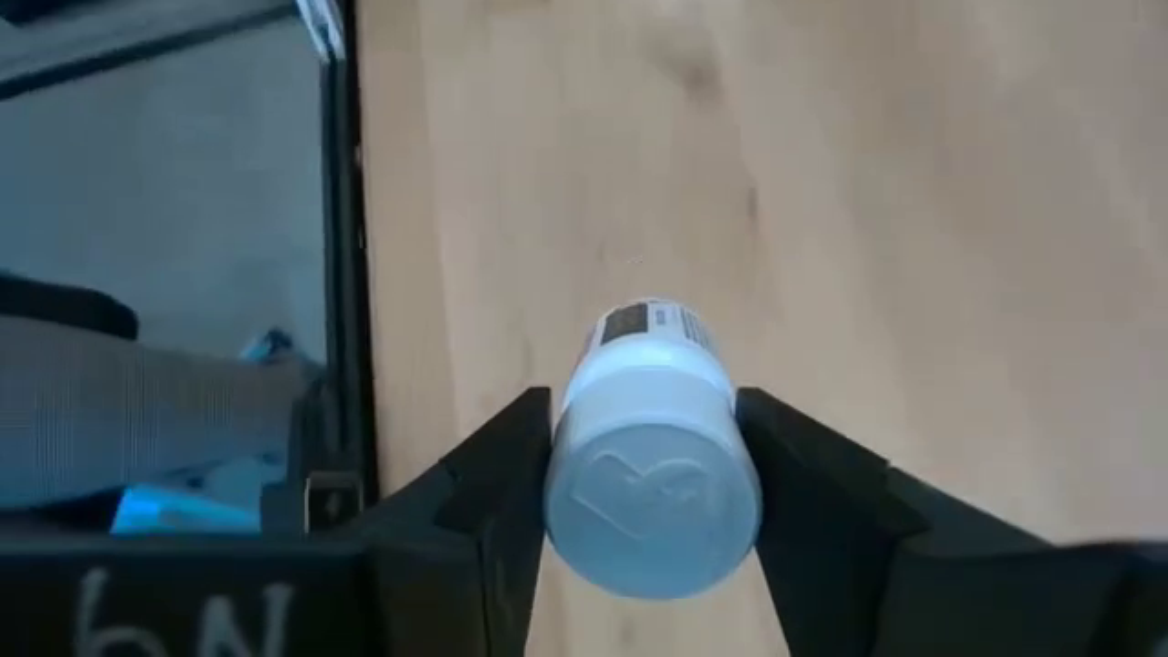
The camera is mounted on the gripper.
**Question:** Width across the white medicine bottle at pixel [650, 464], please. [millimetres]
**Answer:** About 27 mm

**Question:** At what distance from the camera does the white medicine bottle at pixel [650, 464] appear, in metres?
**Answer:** About 0.080 m

